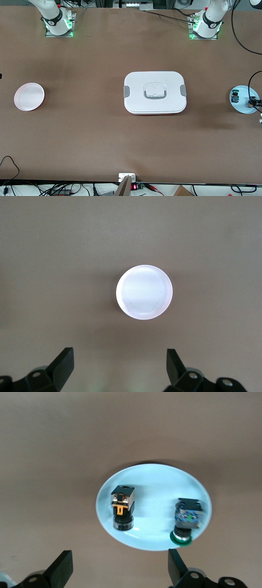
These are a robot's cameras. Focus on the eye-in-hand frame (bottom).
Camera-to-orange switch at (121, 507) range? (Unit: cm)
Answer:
24.0
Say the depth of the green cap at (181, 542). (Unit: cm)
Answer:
27.3
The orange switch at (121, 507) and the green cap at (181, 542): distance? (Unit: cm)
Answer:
12.3
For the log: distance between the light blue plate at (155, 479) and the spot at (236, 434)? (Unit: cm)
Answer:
11.8
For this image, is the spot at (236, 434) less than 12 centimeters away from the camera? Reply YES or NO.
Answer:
NO
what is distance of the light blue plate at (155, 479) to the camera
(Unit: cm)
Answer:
24.7
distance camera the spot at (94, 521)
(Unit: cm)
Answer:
32.0
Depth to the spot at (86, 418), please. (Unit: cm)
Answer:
21.4
